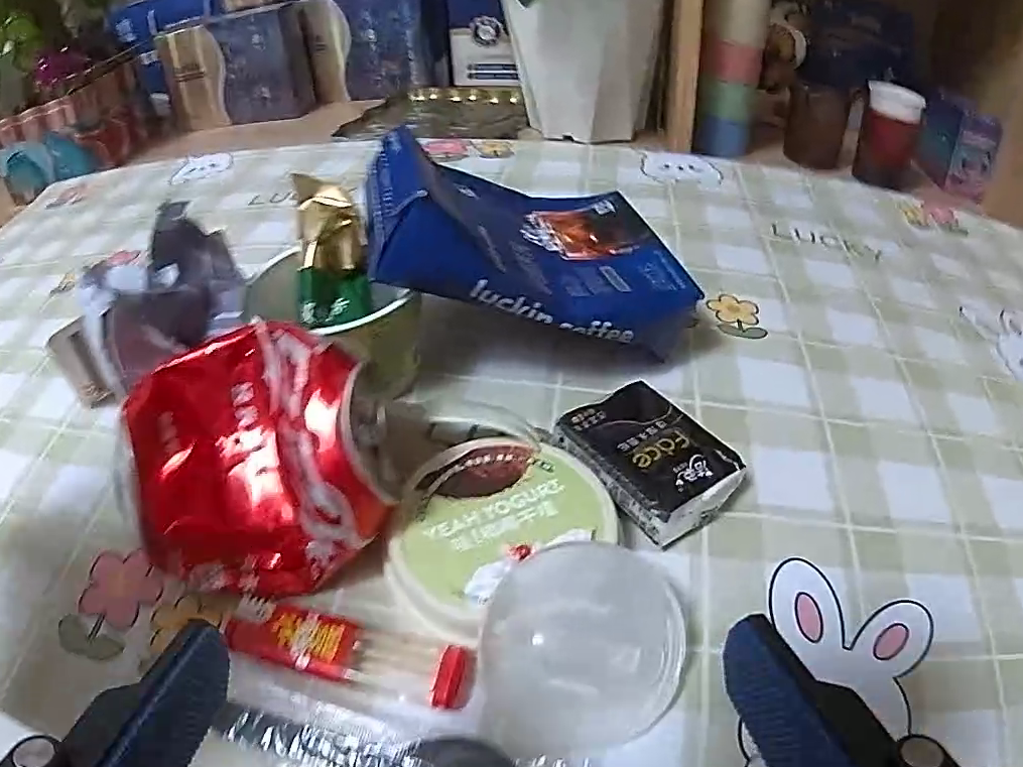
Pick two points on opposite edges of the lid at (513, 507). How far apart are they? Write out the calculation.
Actual size ≈ 8.3 cm
Opposite edges: (395, 591), (578, 462)
Size in the image = √((578 − 395)² + (591 − 462)²) = 224 px
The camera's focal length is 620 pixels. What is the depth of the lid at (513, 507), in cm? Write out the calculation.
Depth = focal length × actual size / size in the image = 620 × 8.3 / 224 = 23.0 cm
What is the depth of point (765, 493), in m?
0.241
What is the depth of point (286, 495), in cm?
20.6
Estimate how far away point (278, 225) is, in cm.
42.9
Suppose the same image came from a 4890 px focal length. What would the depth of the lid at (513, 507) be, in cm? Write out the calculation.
Depth = focal length × actual size / size in the image = 4890 × 8.3 / 224 = 181.2 cm
